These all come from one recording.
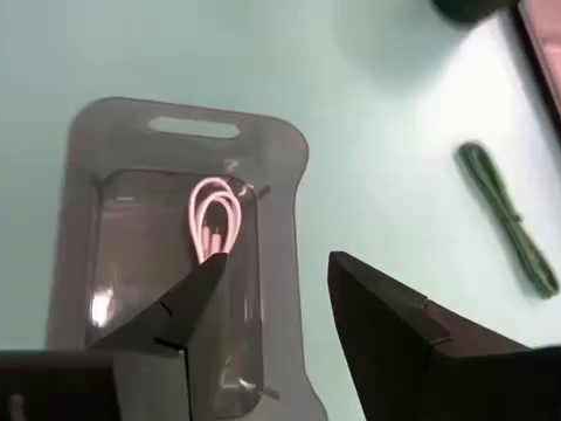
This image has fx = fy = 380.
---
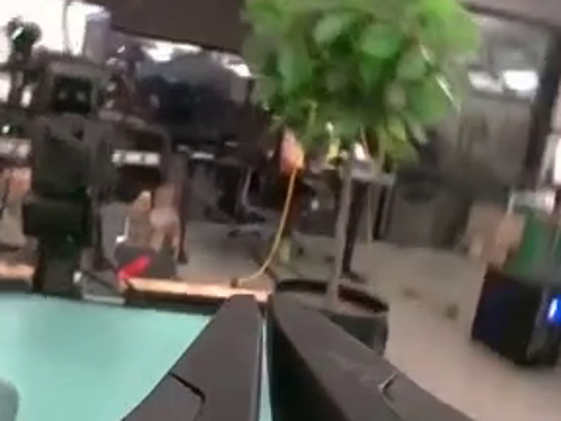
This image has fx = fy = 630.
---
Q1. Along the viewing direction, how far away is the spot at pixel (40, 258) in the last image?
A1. 28.1in

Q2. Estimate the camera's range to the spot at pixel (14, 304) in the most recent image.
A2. 26.5in

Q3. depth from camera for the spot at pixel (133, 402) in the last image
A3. 20.6in

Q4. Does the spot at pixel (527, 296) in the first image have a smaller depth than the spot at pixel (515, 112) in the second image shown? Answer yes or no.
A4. yes

